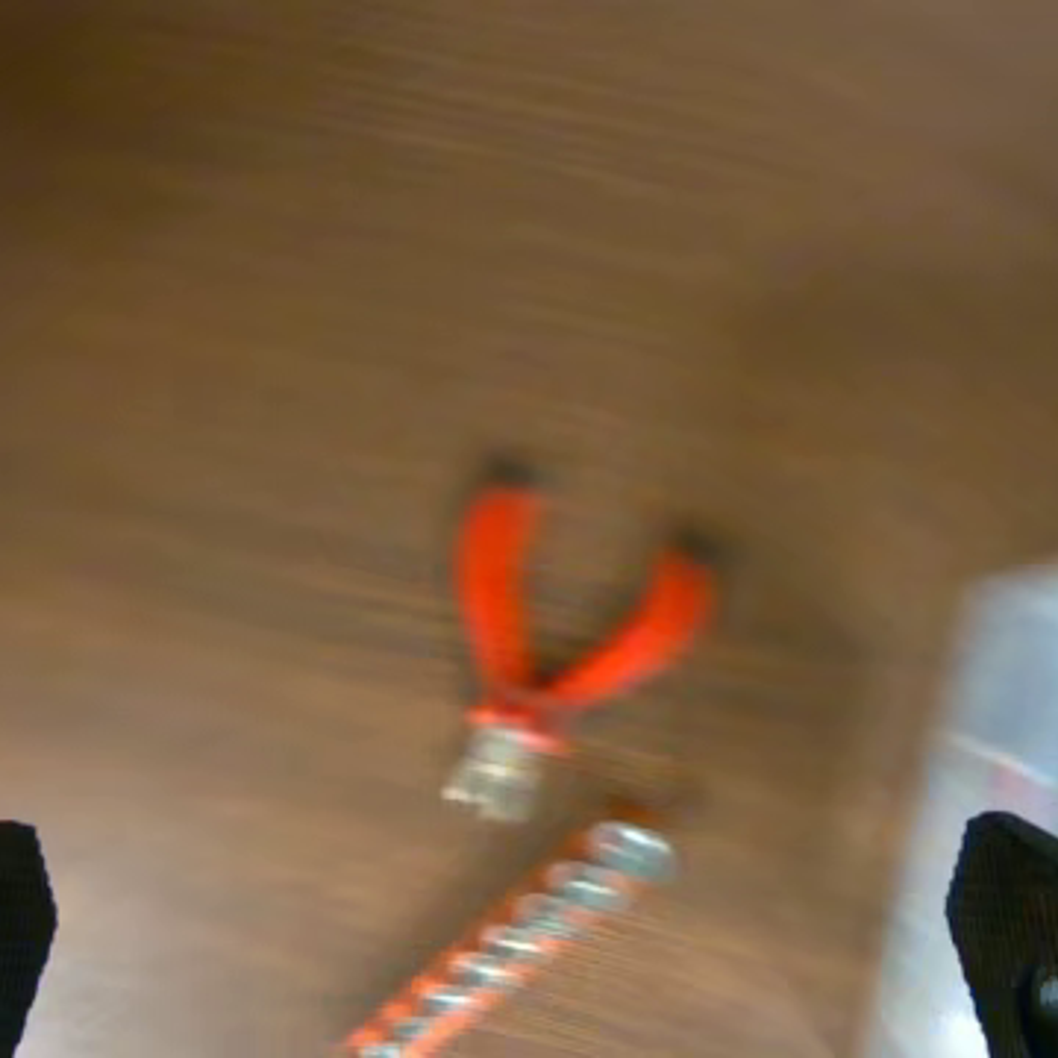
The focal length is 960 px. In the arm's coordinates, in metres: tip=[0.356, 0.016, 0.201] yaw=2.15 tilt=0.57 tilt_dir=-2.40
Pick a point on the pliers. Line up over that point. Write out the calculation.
Pliers: at (527, 709)
Spot straight below the gripper: (572, 711)
Offset right in the image ≈ -0.014 m
Offset up in the image ≈ 0.001 m
Image right, in the arm's axes = (cos(yaw), sin(yaw)) = (cos(2.15), sin(2.15)) = (-0.547, 0.837)
Image up, in the arm's axes = (-sin(yaw), cos(yaw)) = (-0.837, -0.547)
Move = offset right × image right + offset up × image up = -0.014 × (-0.547, 0.837) + 0.001 × (-0.837, -0.547) = (0.007, -0.012) m
Goal = tip + move = (0.356, 0.016) + (0.007, -0.012) = (0.363, 0.004) m
Distance to move = √(0.007² + (-0.012)²) = 0.014 m
Lined up to begin with (within 0.02 m)? 0.014 < 0.02, so yes
